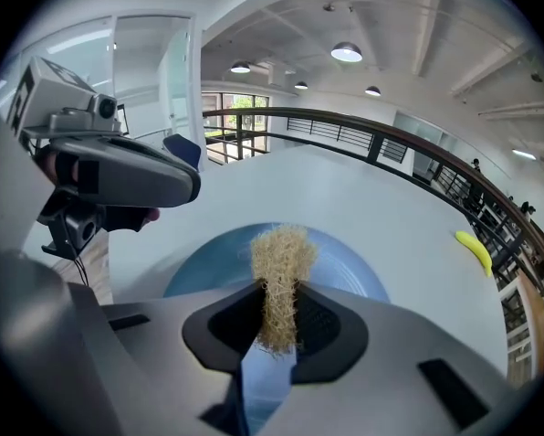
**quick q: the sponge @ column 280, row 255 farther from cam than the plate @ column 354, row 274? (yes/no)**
no

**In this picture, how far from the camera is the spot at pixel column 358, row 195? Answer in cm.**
Depth: 36.5 centimetres.

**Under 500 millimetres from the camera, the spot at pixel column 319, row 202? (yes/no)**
yes

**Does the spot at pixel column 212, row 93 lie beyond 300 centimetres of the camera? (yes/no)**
yes

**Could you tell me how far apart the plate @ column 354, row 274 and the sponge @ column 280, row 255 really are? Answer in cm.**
Close to 12.1 centimetres.

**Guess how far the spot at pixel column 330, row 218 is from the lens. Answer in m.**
The depth is 0.283 metres.

